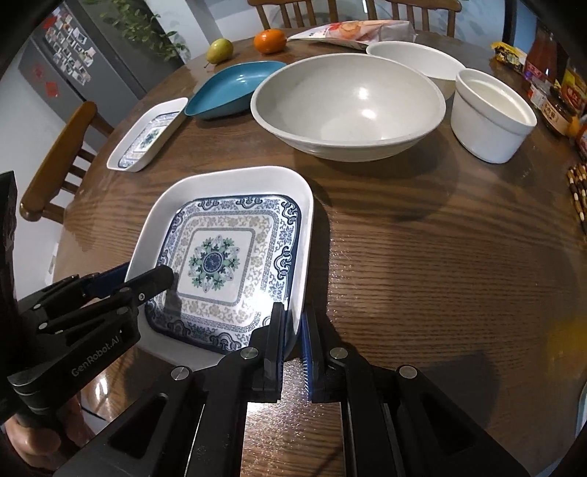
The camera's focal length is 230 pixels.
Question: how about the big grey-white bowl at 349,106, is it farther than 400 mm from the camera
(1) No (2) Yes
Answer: 1

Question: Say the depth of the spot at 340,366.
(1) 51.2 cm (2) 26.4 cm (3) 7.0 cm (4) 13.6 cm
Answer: 3

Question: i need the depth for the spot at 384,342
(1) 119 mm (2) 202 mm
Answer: 1

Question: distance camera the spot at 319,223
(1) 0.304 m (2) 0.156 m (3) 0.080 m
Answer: 2

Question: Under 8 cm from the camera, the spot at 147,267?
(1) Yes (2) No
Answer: 2

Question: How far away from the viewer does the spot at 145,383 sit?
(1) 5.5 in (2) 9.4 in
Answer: 1

